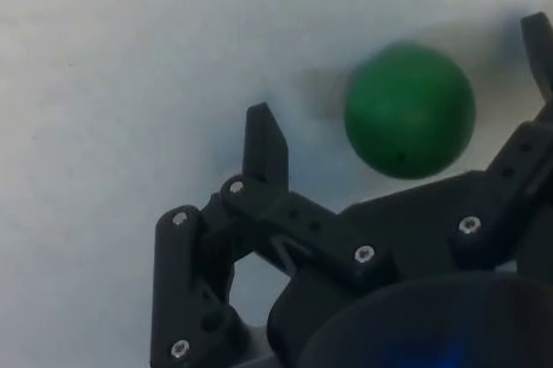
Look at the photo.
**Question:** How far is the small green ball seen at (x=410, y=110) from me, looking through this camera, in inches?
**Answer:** Its depth is about 8.8 inches.

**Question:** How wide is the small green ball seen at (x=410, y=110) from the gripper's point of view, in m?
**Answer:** It's about 0.042 meters across.

